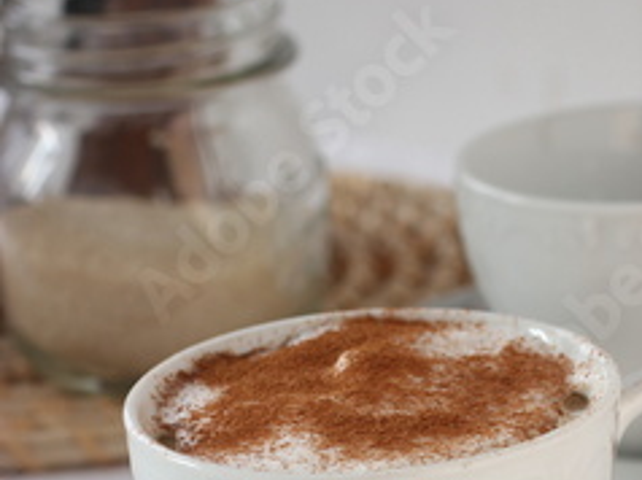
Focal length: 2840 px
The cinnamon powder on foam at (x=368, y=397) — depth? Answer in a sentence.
Its depth is about 557 mm.

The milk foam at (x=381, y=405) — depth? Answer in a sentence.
Its depth is about 554 mm.

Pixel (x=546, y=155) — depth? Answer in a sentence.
Its depth is about 787 mm.

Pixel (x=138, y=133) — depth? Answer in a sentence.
Its depth is about 808 mm.

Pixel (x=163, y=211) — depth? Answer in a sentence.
Its depth is about 800 mm.

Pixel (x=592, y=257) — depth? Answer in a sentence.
Its depth is about 704 mm.

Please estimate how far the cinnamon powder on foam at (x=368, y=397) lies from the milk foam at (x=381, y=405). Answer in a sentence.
I get 4 mm.

